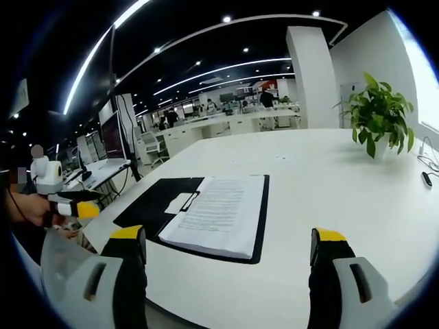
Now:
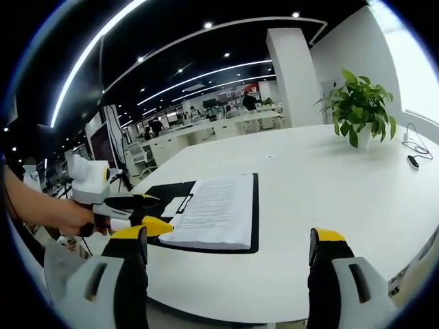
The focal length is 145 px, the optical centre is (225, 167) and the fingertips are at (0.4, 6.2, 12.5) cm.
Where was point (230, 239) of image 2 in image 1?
[232, 246]
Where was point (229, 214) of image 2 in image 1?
[234, 218]
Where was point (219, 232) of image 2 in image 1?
[222, 238]
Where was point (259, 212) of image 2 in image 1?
[266, 217]
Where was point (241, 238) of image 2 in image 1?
[243, 247]
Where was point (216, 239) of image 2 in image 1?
[217, 245]
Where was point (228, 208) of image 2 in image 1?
[234, 211]
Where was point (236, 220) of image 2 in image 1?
[241, 226]
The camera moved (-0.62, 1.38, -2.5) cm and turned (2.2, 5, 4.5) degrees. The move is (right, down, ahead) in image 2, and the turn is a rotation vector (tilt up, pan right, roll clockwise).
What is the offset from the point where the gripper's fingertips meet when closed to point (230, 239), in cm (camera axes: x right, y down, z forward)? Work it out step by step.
Same point in image 1: (232, 246)
Lens distortion: too large to triangulate
Estimated depth ≈ 25.8 cm
Right of the camera ≈ 1.0 cm
Down from the camera ≈ 14.1 cm
Offset = (right, down, depth) - fingertips = (1.0, 14.1, 25.8) - (0.4, 6.2, 12.5) = (0.6, 7.9, 13.3) cm
Is that point where the fingertips would close? no
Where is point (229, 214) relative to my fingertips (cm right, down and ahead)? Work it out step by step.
Same point in image 1: (234, 218)
Lens distortion: small
Corrected for the turn = (234, 218) rotated by (-2.2, -5, -4.5) degrees = (226, 224)
Parallax in y = 224 - 214 = 10 px
Pixels from centre = 224 - 167 = 57 px
Depth = (focal length · move down - pixels from centre · move ahead) / parallax = (145 · 1.38 - 57 · (-2.5)) / 10 = (200.1 - (-142.5)) / 10 = 342.6 / 10 = 34.3 cm
Right of the camera ≈ 1.0 cm
Down from the camera ≈ 11.4 cm
Offset = (right, down, depth) - fingertips = (1.0, 11.4, 34.3) - (0.4, 6.2, 12.5) = (0.6, 5.2, 21.8) cm
Is that point where the fingertips would close? no
